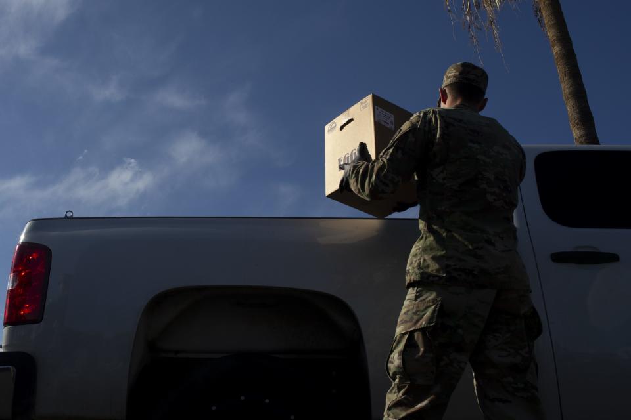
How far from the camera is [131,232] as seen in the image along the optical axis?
8.88ft

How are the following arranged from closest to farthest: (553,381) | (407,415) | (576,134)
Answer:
1. (407,415)
2. (553,381)
3. (576,134)

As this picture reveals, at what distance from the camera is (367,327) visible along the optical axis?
8.50ft

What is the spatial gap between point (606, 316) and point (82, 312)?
2272 mm

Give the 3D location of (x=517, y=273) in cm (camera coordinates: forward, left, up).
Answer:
(231, -79, -25)

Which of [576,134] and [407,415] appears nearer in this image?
[407,415]

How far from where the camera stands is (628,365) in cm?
254

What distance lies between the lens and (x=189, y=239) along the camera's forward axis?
8.85 ft

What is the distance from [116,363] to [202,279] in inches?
19.4

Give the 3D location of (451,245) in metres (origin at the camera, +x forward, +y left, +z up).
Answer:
(2.29, -0.53, -0.14)

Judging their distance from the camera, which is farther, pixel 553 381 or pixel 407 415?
pixel 553 381

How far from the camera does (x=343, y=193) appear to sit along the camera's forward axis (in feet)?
9.87

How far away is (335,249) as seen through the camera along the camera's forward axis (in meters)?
2.71

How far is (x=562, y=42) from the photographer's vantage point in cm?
725

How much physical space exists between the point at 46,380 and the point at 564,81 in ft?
21.4

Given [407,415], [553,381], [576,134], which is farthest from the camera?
[576,134]

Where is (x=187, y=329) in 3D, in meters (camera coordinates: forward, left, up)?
(2.79, 0.60, -0.56)

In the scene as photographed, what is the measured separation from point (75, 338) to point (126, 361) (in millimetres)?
238

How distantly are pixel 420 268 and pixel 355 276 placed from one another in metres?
0.46

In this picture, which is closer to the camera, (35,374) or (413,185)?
(35,374)

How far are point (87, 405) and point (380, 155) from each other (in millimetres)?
1596

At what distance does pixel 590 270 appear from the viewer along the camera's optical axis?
2688 millimetres

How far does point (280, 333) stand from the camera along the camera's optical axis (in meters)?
2.81
